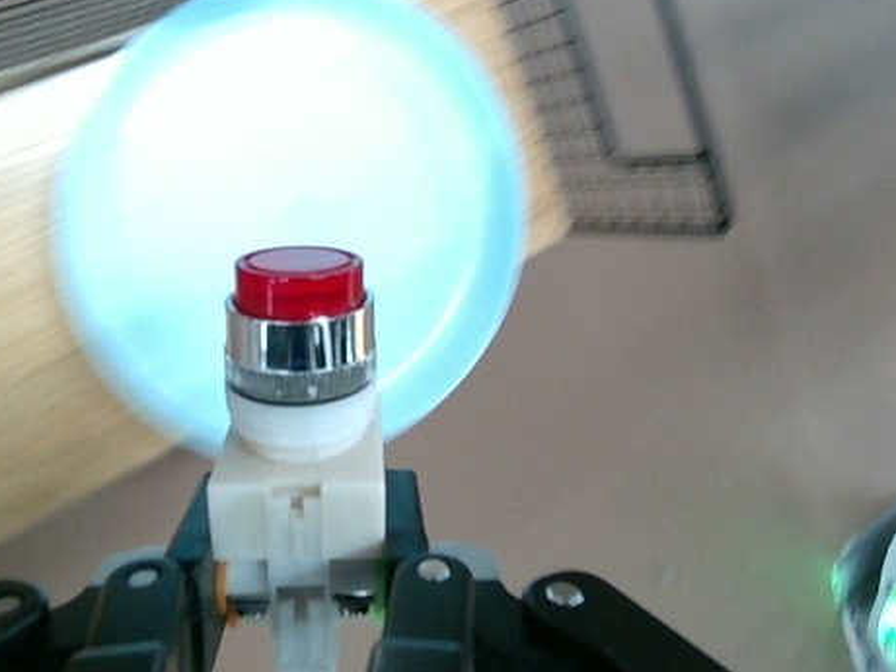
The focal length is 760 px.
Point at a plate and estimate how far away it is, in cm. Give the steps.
Pixel: (293, 110)
Opposite edges: (54, 232), (525, 186)
Span in the image = sqrt((525 - 54)**2 + (232 - 186)**2) = 473 px
Actual span ~ 19.7 cm
Depth = focal length * actual span / span in the image = 760 * 19.7 / 473 = 31.7 cm
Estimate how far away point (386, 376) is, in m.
0.324
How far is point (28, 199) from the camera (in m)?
0.293
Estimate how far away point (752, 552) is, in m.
0.646
